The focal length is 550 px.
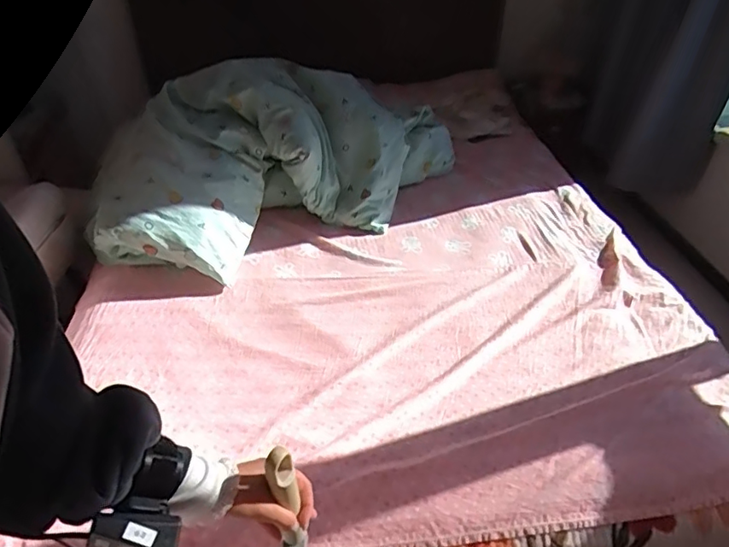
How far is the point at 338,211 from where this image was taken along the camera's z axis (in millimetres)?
1561

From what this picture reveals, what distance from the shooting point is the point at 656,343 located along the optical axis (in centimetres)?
125.1

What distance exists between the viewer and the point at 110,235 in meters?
1.326

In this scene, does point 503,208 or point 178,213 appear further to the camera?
point 503,208

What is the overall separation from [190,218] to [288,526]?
0.955 metres

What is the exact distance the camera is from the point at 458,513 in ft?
3.054

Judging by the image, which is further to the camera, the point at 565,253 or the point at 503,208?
the point at 503,208

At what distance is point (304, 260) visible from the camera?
1454mm

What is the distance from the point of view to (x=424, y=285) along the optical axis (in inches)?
53.71

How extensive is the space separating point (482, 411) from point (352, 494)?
0.316 meters

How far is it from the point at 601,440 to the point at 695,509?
0.589 feet

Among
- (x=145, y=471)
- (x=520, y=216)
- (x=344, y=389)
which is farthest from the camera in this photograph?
(x=520, y=216)

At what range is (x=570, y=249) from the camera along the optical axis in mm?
1504

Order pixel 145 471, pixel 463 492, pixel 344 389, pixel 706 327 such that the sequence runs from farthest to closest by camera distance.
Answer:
1. pixel 706 327
2. pixel 344 389
3. pixel 463 492
4. pixel 145 471

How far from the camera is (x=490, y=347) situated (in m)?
1.221

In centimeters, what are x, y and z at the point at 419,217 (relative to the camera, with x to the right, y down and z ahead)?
(15.8, -16.1, 158.3)

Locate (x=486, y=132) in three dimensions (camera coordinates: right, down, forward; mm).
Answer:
(422, -487, 1896)

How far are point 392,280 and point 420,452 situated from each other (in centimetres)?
49.0

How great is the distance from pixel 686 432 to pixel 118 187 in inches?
53.29

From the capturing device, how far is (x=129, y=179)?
4.395ft

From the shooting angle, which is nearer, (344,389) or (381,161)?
(344,389)

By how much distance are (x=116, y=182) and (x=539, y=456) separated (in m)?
1.135

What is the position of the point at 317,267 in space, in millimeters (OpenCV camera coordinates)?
(-123, -17, 1426)
